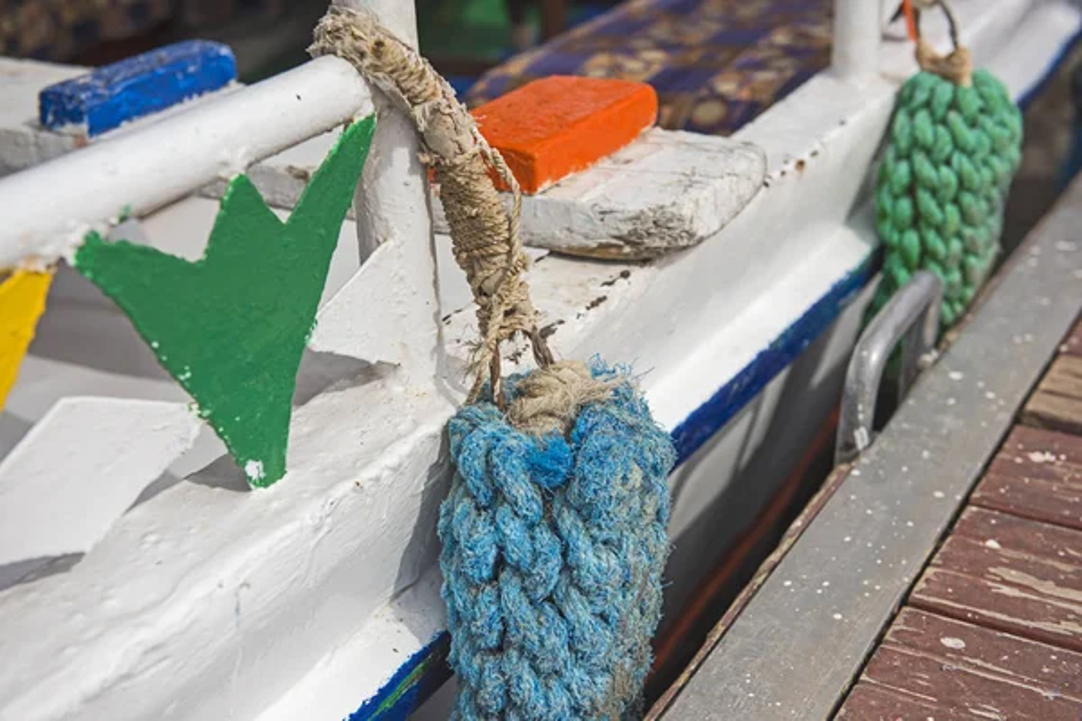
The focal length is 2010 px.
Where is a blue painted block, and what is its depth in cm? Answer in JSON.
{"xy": [137, 87], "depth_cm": 212.2}
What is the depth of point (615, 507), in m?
1.561
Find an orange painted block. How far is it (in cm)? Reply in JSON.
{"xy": [565, 125], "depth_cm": 189.9}
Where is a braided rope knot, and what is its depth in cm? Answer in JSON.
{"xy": [945, 182], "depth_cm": 226.2}
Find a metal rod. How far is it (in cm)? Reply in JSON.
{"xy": [877, 354], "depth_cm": 201.0}
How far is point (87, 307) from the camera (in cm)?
225.8
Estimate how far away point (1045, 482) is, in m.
1.964
